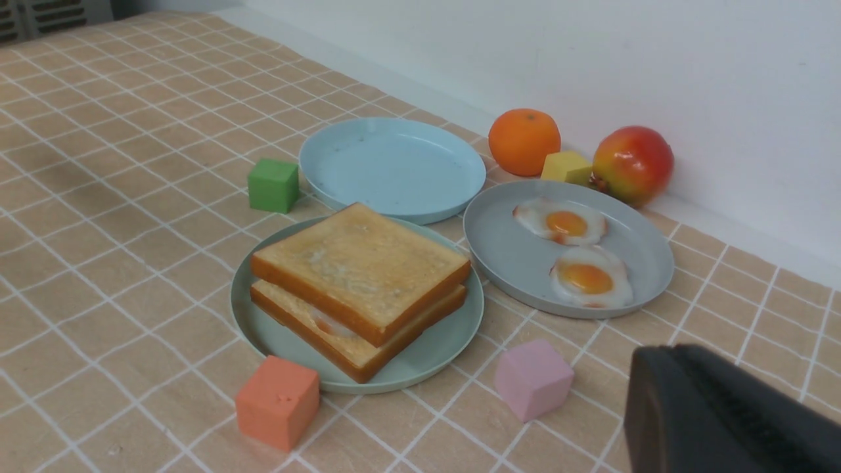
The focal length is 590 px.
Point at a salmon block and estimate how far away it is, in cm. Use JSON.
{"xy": [276, 399], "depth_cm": 34.3}
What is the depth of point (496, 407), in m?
0.397
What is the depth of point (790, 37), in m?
0.522
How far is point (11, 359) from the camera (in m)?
0.384
